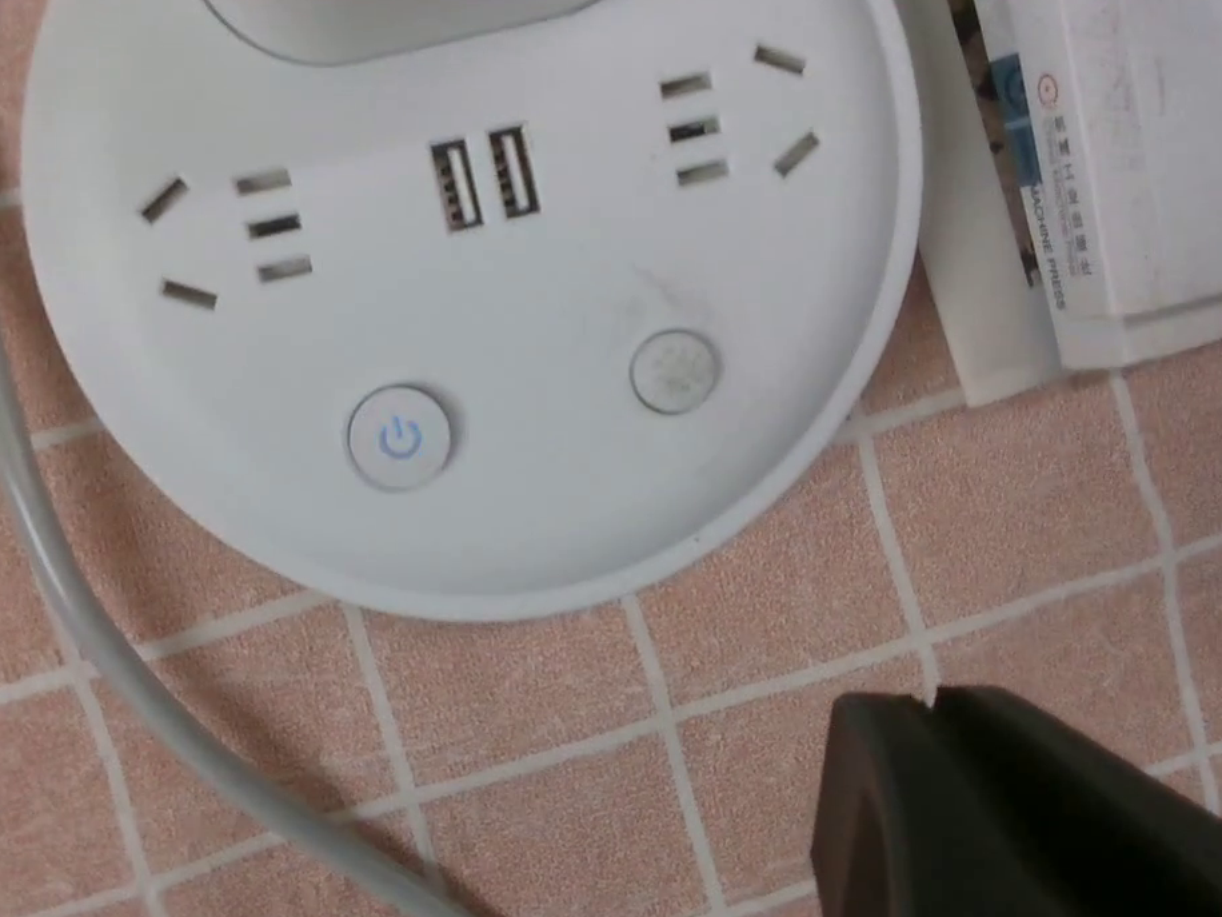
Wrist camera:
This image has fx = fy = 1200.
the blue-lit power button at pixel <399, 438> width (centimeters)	1.5
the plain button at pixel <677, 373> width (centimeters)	1.4
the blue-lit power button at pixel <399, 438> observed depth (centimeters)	17.8
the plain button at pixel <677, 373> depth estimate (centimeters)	18.1
